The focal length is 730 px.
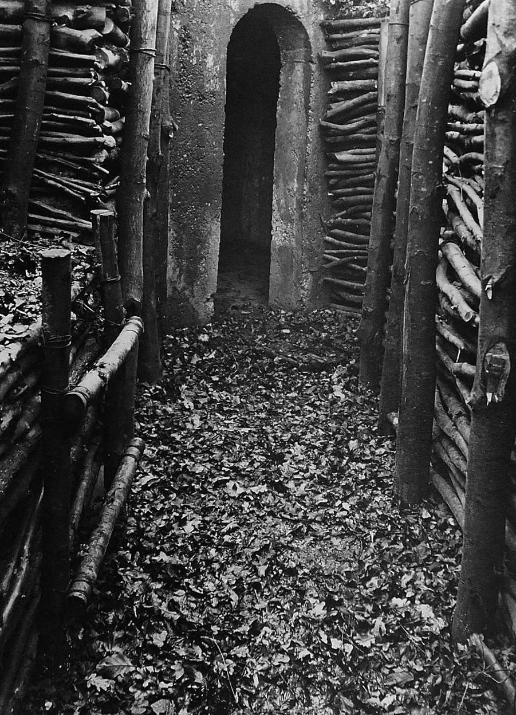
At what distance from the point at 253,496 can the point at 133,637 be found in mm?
1573

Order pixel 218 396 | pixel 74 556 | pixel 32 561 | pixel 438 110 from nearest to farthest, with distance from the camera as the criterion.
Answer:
pixel 32 561, pixel 74 556, pixel 438 110, pixel 218 396

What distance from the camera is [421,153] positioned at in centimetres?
475

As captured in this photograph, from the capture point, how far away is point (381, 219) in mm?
6495

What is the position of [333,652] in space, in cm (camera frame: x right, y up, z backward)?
(39, -155, -381)

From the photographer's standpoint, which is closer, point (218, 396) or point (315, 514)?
point (315, 514)

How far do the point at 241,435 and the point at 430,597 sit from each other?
2321 millimetres

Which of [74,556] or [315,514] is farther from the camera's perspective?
[315,514]

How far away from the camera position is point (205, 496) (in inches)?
200

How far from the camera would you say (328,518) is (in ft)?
16.3

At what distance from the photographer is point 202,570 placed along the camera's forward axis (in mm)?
4349

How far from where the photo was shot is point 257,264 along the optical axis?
10933 mm

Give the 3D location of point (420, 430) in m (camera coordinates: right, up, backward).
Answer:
(1.09, -0.49, -4.91)

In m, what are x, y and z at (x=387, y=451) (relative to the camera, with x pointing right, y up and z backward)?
(1.02, -0.74, -5.75)

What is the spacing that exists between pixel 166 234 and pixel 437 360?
3.46m

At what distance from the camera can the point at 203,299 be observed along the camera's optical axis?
8.38 m

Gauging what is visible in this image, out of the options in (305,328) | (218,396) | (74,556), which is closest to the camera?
(74,556)

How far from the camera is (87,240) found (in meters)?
5.51

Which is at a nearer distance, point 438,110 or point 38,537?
point 38,537

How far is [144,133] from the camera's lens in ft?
20.4

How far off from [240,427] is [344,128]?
4.02 metres

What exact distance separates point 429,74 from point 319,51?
4.31 meters

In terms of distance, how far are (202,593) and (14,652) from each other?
131 cm
